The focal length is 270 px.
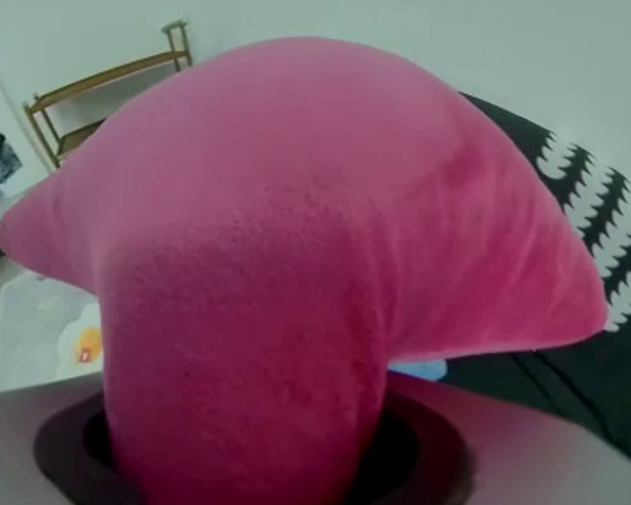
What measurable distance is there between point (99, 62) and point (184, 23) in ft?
1.618

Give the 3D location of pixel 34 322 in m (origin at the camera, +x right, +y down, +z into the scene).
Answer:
(-0.917, 0.268, 0.584)

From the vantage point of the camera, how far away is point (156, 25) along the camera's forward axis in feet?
2.806

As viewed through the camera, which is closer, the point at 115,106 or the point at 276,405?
the point at 276,405

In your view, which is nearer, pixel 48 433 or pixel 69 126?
pixel 48 433

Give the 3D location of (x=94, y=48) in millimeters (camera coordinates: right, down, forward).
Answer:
(-940, -924, 732)

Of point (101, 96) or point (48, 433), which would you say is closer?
point (48, 433)

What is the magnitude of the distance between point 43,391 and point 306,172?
0.097m

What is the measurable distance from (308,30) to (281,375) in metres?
0.820

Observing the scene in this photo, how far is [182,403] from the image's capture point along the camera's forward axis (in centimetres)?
5.3

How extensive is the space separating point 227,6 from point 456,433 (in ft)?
4.033

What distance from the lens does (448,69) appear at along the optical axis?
42.9cm

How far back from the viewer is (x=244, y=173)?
0.195ft

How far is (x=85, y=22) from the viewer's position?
0.632 meters

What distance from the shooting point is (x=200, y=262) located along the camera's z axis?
5.5cm

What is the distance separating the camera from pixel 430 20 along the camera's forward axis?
39.1 centimetres

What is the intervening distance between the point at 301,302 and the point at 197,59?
1.496 metres

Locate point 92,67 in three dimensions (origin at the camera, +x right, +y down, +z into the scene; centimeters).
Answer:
(-97.5, -85.3, 78.0)

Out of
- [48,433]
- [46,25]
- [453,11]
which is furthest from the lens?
[46,25]

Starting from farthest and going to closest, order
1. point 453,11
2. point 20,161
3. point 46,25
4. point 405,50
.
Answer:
1. point 20,161
2. point 46,25
3. point 405,50
4. point 453,11

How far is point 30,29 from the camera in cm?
47.9

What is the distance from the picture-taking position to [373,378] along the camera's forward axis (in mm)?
69

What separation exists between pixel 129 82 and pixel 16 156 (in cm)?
73.8
